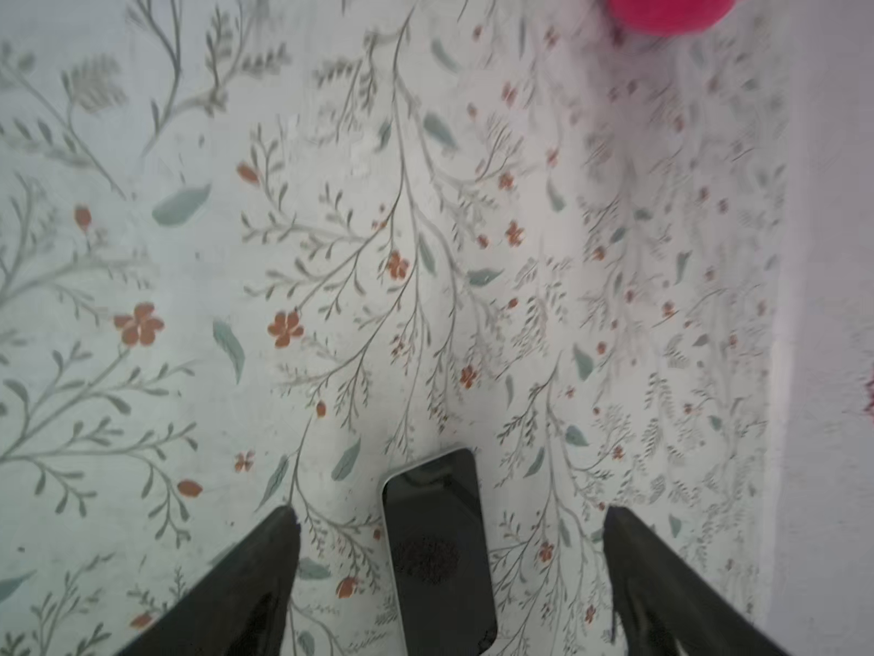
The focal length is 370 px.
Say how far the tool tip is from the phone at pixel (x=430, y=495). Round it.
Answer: ~17 centimeters
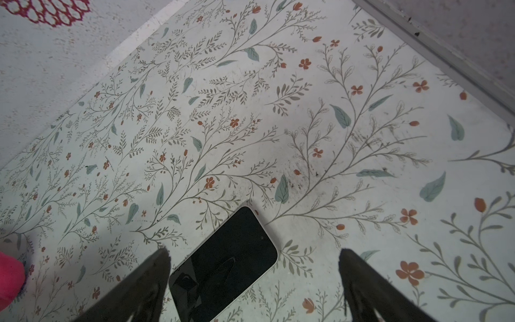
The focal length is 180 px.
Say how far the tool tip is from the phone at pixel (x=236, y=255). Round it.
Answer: ~14 centimeters
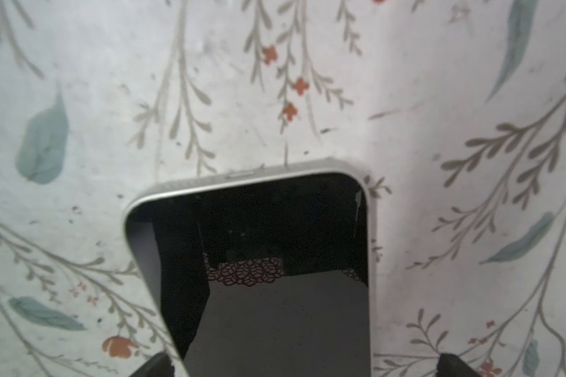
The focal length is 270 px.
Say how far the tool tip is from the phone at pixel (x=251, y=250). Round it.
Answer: ~4 centimeters
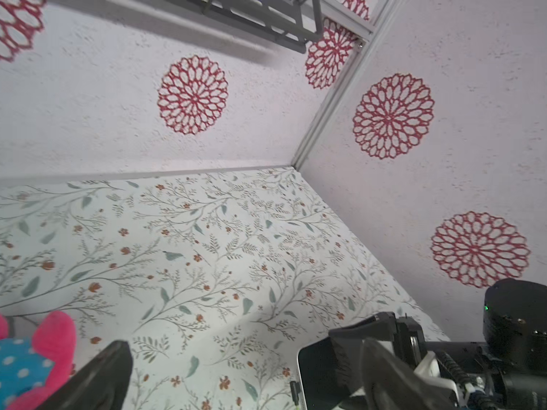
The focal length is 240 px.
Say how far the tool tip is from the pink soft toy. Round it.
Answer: ~28 centimeters
